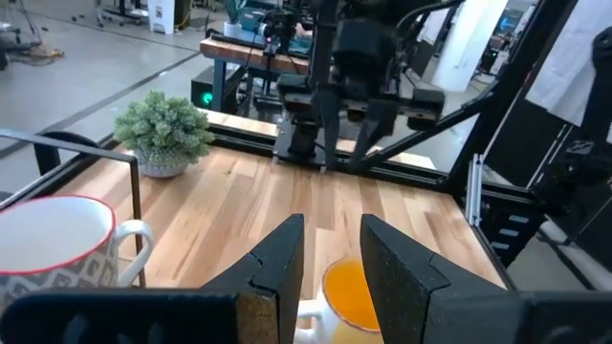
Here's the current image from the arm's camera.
Input: Pretend the robot grabs the mug located at (62, 235) and brings it to the white handle located at (309, 311). Does the gripper carry it left or right in the frame?
Output: right
Input: Along the gripper's pointing axis, does a displacement of 20 cm bring the fingertips beyond the plane level with the mug located at (62, 235)? Answer yes or no.
Output: yes
Input: Compared with the white handle located at (309, 311), is the mug located at (62, 235) down or up in the picture?
Output: up
